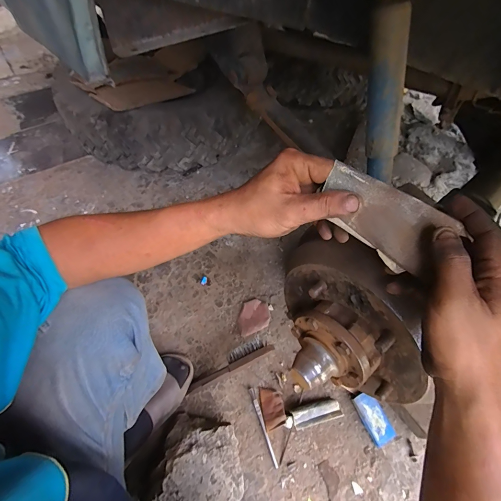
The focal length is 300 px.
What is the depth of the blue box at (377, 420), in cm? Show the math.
Edges: (359, 394), (388, 443)
Real size ≈ 13.7 cm
Apparent size = √((388 - 359)² + (443 - 394)²) = 57 px
Distance from the camera = focal length · real size / apparent size = 300 · 13.7 / 57 = 72.1 cm
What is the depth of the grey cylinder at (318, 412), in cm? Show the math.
Edges: (286, 422), (340, 405)
Real size ≈ 13.4 cm
Apparent size = √((340 - 286)² + (422 - 405)²) = 57 px
Distance from the camera = focal length · real size / apparent size = 300 · 13.4 / 57 = 70.5 cm
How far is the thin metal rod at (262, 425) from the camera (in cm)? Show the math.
Edges: (251, 388), (276, 469)
Real size ≈ 19.9 cm
Apparent size = √((276 - 251)² + (469 - 388)²) = 85 px
Distance from the camera = focal length · real size / apparent size = 300 · 19.9 / 85 = 70.2 cm
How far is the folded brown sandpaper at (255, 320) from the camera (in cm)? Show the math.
Edges: (254, 299), (254, 334)
Real size ≈ 10.0 cm
Apparent size = 334 - 299 = 35 px
Distance from the camera = focal length · real size / apparent size = 300 · 10.0 / 35 = 85.7 cm
